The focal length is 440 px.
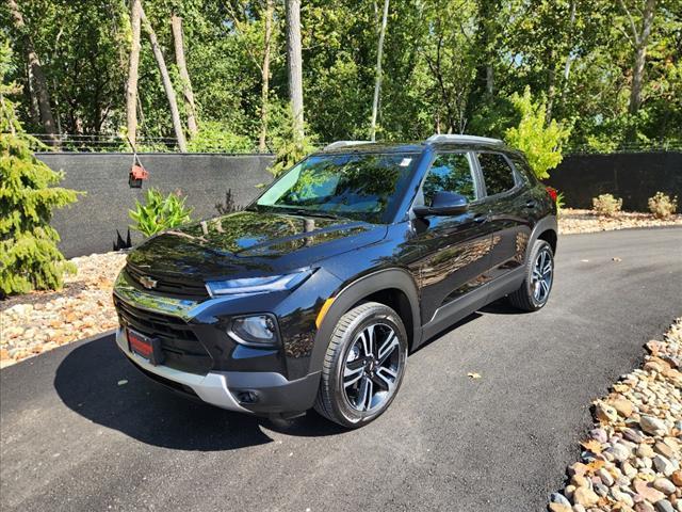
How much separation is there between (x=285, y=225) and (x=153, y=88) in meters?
23.7

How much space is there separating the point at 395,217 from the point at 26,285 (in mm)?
5003

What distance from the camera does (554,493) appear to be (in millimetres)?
2256

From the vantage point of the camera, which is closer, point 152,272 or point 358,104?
point 152,272

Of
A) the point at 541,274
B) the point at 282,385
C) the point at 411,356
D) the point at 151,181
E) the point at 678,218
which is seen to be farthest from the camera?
the point at 678,218

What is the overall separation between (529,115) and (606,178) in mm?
3187

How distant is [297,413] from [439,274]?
146 cm

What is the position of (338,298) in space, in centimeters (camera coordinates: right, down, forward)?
(-2, 24, 249)

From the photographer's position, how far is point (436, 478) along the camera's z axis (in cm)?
240

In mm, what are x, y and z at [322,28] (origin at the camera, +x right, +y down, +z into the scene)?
(-966, -11783, 22719)

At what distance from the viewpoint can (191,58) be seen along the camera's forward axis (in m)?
22.4

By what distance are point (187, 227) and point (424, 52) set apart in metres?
23.8

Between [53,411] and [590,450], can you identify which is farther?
[53,411]

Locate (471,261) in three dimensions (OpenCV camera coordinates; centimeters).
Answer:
(107, 5, 361)

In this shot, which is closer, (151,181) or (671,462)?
(671,462)

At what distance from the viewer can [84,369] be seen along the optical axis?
379 centimetres

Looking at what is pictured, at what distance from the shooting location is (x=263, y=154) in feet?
35.8

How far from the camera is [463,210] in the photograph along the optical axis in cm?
310

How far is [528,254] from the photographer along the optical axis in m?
4.46

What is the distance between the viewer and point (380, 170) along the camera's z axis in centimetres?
342

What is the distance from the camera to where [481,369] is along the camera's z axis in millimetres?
3600

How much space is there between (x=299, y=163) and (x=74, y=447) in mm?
2767

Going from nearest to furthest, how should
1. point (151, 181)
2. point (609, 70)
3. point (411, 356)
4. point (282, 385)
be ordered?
point (282, 385) → point (411, 356) → point (151, 181) → point (609, 70)
